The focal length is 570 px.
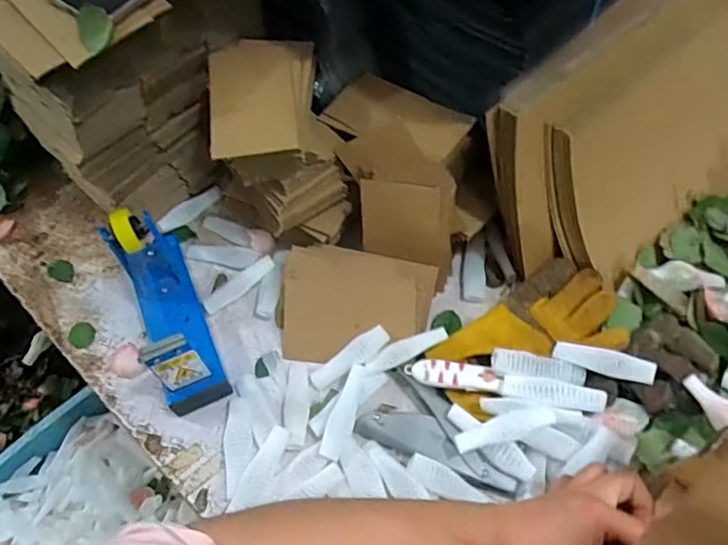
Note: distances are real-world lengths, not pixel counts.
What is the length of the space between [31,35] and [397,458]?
51.0cm

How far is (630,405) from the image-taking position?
0.529 meters

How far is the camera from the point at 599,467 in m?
0.440

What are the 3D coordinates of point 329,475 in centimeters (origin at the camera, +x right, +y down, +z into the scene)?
(-3.2, 18.7, 52.2)

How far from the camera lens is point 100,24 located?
1.576 ft

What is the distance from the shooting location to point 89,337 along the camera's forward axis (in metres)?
0.645

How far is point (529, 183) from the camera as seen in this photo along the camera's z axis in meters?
0.533

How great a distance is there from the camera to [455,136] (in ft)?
1.903

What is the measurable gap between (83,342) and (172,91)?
0.976ft

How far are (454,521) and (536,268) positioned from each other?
0.982 feet

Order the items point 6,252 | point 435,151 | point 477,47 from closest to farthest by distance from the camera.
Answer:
point 477,47
point 435,151
point 6,252

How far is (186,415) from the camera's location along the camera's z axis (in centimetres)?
57.5

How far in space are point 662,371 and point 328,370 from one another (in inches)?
12.62

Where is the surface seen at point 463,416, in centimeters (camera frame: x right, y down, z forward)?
(9.1, 13.3, 52.1)

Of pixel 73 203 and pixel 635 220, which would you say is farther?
pixel 73 203

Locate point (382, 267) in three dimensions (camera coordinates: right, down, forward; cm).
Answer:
(2.0, -0.5, 59.9)

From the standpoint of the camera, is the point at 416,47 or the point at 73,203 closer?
the point at 416,47

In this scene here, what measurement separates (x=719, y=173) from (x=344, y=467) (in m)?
0.553

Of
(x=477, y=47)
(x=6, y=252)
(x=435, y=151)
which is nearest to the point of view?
(x=477, y=47)

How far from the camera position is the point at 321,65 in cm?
61.2

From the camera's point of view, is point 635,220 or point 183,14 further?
point 635,220

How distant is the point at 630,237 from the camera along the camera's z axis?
0.607 metres

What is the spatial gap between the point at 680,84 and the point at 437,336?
0.383 meters
